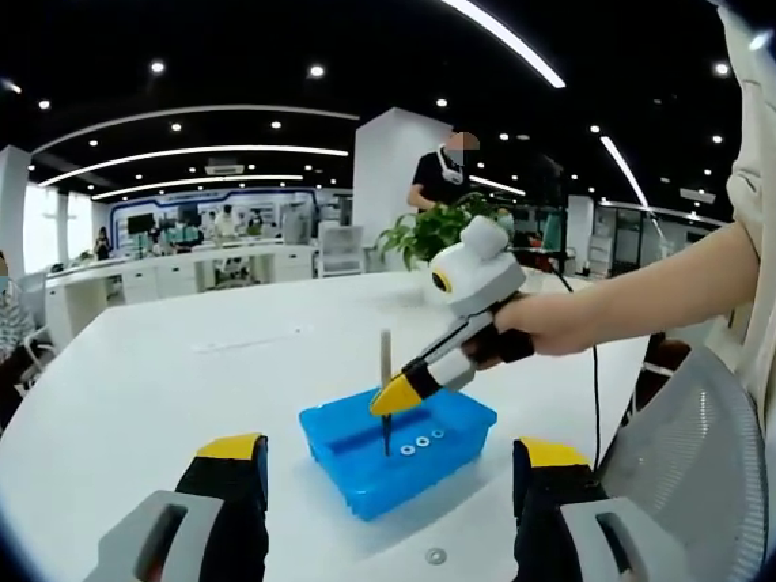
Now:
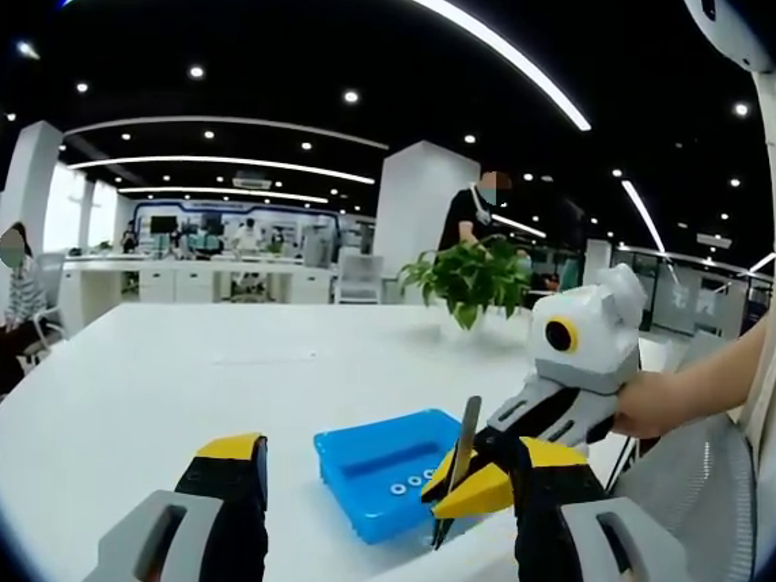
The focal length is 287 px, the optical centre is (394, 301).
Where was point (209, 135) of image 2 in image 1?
[177, 127]
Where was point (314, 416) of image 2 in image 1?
[303, 393]
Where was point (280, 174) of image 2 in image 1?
[252, 157]
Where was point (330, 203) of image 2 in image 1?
[306, 179]
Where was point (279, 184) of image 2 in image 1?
[252, 166]
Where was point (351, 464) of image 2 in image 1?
[339, 439]
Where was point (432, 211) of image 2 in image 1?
[403, 176]
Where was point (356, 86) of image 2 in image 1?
[322, 60]
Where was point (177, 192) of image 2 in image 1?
[151, 189]
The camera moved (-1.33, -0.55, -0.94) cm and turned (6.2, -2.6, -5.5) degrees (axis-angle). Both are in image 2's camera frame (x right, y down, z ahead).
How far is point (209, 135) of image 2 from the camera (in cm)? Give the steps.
Match in image 1: (177, 127)
Lens distortion: too large to triangulate
Depth by eye ≈ 303.4 cm
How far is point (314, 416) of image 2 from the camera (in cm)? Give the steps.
Match in image 1: (303, 393)
Lens distortion: too large to triangulate
Depth by eye ≈ 38.4 cm
